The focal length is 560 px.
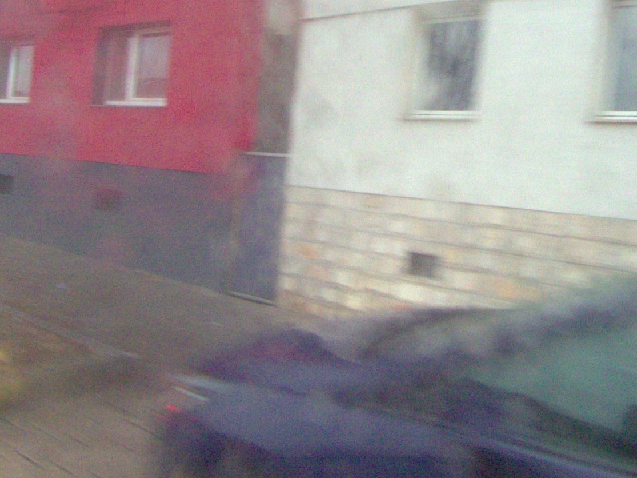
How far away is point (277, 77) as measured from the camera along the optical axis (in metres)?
7.84

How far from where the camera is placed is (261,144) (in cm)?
776

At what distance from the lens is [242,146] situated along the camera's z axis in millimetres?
7532

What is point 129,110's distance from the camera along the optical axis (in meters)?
8.64

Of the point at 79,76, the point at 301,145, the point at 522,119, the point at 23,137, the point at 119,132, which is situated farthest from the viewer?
the point at 23,137

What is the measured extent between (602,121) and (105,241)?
23.5 feet

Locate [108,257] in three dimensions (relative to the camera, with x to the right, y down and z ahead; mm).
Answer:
(-3154, 255, 8923)

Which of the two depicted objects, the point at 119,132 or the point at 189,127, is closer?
the point at 189,127

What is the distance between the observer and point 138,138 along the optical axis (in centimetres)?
850

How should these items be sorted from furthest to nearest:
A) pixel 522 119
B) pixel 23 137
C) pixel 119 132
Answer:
pixel 23 137 → pixel 119 132 → pixel 522 119

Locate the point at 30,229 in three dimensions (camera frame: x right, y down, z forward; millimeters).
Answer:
(-4870, -170, 10157)

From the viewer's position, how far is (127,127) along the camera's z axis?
865 centimetres

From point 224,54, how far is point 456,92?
3.59m

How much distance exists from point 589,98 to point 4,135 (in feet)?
32.9

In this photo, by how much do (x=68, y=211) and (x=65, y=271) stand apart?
6.58 ft

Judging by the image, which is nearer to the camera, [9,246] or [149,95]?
[149,95]

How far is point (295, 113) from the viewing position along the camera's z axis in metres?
6.73

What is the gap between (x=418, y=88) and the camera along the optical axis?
19.6 feet

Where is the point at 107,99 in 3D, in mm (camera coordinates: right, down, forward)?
(-3355, -2157, 9326)

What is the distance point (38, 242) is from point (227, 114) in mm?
4620

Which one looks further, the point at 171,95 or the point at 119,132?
the point at 119,132

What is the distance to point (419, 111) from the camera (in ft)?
19.6

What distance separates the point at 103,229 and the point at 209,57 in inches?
124
